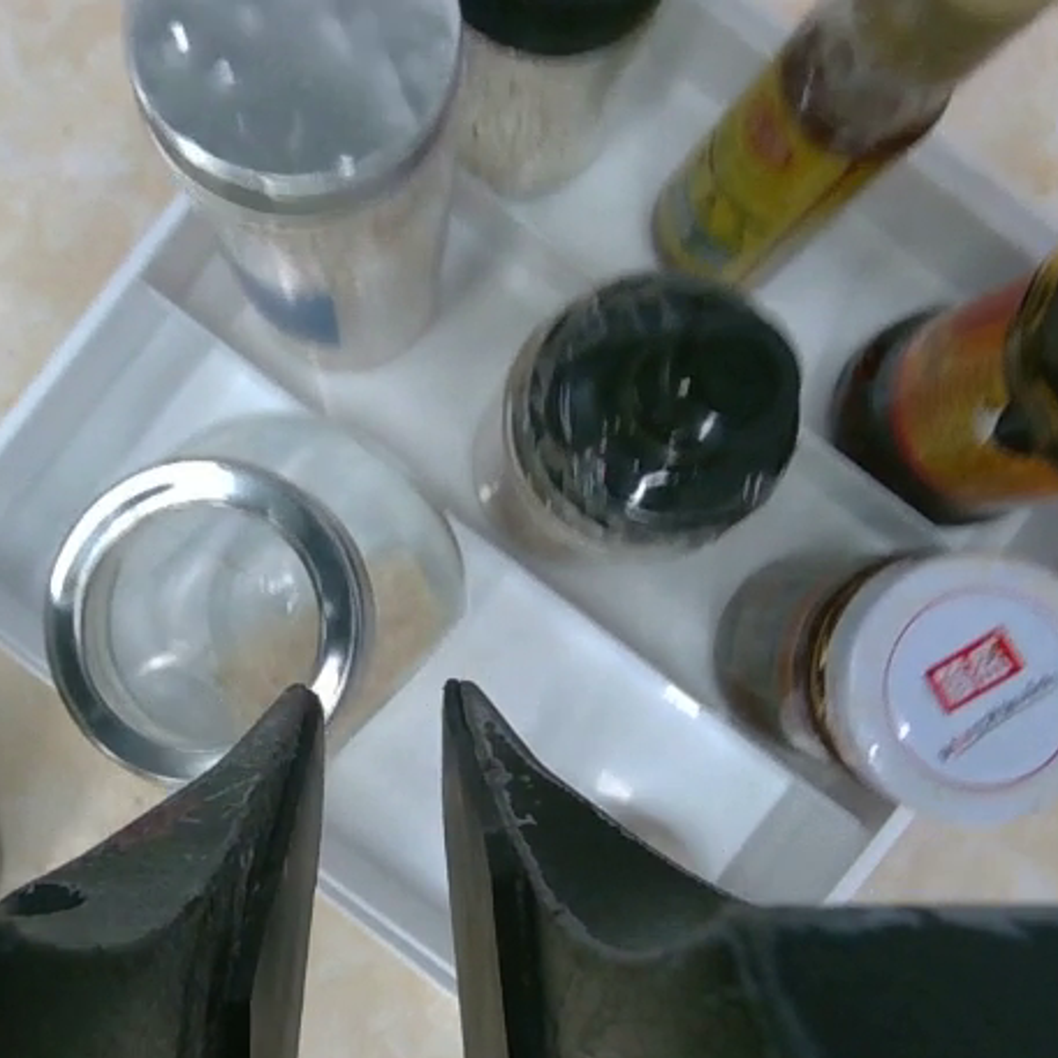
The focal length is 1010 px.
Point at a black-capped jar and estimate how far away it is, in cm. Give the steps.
Location: (635, 445)
Edges: (638, 276), (638, 549)
Size in the image = 549 − 276 = 273 px
Real size ≈ 5.7 cm
Distance from the camera = focal length × real size ÷ size in the image = 1010 × 5.7 ÷ 273 = 21.1 cm
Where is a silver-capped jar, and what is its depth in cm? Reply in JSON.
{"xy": [260, 561], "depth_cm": 21.2}
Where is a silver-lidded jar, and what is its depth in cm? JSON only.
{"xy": [295, 91], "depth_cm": 16.5}
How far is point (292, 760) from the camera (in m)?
0.114
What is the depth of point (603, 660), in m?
0.318
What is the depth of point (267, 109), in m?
0.165
